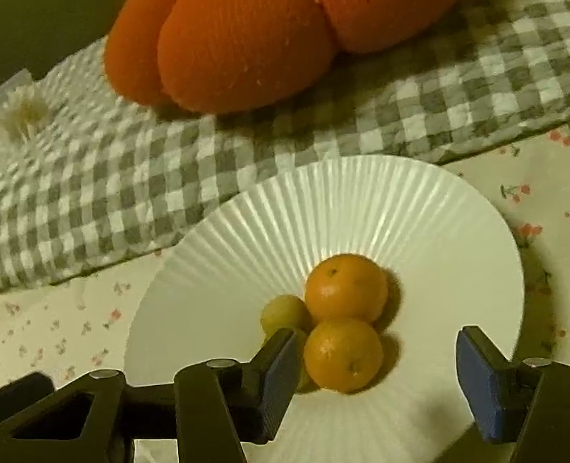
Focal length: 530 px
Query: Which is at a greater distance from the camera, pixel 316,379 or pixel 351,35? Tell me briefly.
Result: Pixel 351,35 is further away.
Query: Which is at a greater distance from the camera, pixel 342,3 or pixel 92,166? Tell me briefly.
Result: Pixel 92,166 is further away.
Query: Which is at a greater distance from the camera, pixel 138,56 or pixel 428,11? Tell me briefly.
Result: Pixel 138,56 is further away.
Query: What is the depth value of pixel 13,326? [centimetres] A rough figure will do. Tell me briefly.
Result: 45 cm.
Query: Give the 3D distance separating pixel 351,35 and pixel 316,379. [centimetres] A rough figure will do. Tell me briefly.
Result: 21 cm
